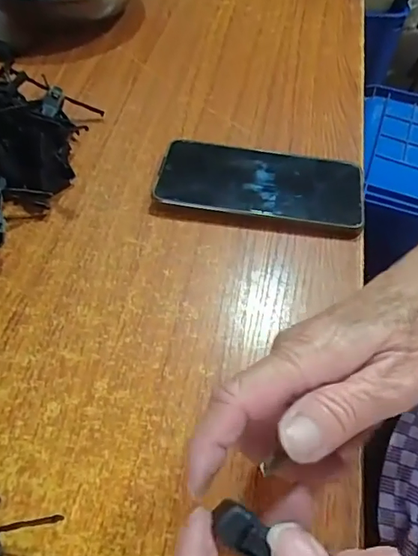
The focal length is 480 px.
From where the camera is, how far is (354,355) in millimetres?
198

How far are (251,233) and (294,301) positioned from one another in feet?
0.220

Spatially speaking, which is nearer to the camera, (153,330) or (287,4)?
(153,330)

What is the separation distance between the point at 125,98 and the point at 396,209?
0.388 m

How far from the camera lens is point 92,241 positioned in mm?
359

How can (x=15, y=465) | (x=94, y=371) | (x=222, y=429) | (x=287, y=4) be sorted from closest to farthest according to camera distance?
(x=222, y=429)
(x=15, y=465)
(x=94, y=371)
(x=287, y=4)

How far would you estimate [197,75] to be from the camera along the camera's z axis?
492mm

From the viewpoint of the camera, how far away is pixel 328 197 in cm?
37.3

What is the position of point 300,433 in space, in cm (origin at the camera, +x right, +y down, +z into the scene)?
(3.5, 5.9, 18.3)

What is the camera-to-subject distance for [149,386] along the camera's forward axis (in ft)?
0.962

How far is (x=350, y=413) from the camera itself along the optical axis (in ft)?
0.609

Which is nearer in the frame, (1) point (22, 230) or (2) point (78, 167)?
(1) point (22, 230)

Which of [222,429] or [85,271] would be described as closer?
[222,429]

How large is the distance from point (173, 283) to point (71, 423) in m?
0.113

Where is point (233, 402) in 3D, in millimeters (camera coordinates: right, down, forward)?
(10, 51, 195)

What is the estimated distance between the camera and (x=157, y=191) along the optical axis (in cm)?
37.1

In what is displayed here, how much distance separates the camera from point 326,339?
0.655 ft

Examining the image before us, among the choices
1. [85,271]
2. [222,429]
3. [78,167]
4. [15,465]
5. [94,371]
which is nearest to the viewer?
[222,429]

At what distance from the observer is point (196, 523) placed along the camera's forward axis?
0.586ft

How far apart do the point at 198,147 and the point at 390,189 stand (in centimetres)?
37.5

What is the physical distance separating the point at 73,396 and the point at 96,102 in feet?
0.951

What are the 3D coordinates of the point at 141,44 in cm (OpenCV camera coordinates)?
(-7.2, -25.2, 50.9)

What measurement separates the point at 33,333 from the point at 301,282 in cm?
18.5
